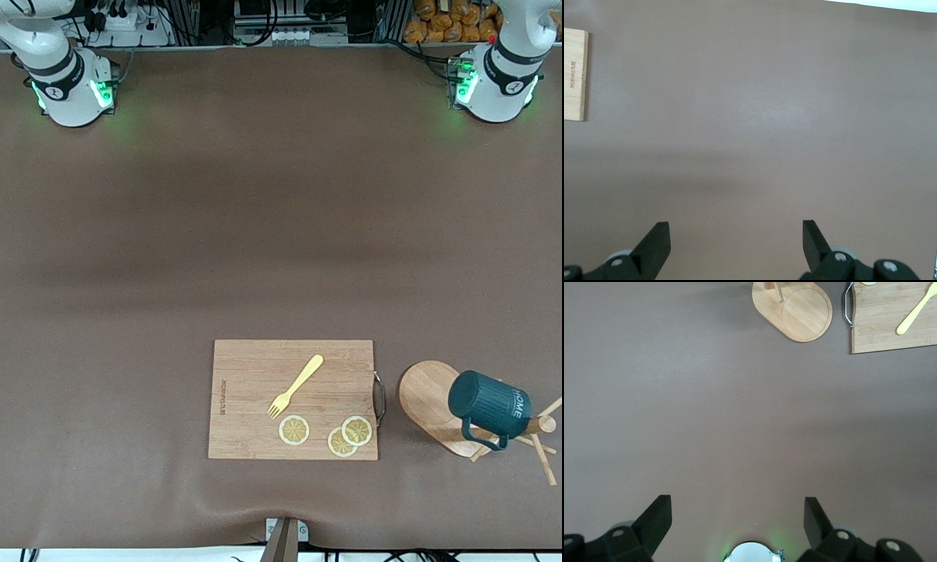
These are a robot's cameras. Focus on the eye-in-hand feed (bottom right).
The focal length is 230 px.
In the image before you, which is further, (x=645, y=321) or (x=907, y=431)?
(x=907, y=431)

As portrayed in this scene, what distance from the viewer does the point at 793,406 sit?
63.3 cm

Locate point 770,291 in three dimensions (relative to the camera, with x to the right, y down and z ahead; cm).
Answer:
(4.4, -33.3, 56.2)

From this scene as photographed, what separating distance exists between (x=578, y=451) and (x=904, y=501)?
1008 mm

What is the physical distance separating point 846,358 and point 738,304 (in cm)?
31.7

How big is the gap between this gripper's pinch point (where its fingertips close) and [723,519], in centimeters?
61.1

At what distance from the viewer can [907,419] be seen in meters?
0.63

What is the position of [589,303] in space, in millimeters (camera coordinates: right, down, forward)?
(-429, -318, 591)

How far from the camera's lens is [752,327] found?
0.59 meters

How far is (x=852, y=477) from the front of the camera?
0.67 m

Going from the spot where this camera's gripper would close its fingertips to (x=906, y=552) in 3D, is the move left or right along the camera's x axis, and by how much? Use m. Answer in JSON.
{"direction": "right", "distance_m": 0.073}

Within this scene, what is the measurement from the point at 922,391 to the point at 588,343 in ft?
3.03

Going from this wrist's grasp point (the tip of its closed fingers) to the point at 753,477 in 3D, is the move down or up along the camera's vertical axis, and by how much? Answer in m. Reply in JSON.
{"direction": "down", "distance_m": 0.099}

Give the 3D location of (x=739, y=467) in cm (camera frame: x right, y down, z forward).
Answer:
(-3.8, 12.8, 67.8)

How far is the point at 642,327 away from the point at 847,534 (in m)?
0.68

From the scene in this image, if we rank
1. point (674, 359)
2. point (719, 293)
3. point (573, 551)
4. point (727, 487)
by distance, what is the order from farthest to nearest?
point (727, 487) > point (674, 359) > point (719, 293) > point (573, 551)

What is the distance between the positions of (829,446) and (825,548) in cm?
59.3

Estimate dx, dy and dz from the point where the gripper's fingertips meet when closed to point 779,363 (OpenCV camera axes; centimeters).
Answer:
(8.5, -22.7, 44.5)

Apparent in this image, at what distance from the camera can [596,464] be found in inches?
27.27

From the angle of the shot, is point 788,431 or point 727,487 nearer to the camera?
point 788,431

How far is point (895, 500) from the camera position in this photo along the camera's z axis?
2.246 ft

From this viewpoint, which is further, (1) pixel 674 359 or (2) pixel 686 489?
(2) pixel 686 489

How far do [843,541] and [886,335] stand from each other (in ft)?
2.04

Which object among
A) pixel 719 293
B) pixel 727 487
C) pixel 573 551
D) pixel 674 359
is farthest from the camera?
pixel 727 487

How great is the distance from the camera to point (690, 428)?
65.7 cm

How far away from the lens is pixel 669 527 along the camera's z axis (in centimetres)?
14.6

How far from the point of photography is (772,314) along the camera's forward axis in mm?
575
